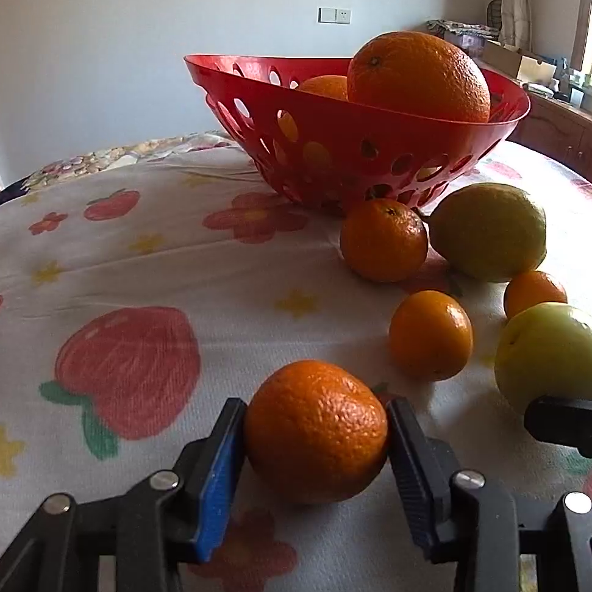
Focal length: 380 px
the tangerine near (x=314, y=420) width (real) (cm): 4.1
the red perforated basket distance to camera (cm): 17.6
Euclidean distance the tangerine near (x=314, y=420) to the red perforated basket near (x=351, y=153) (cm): 13.7
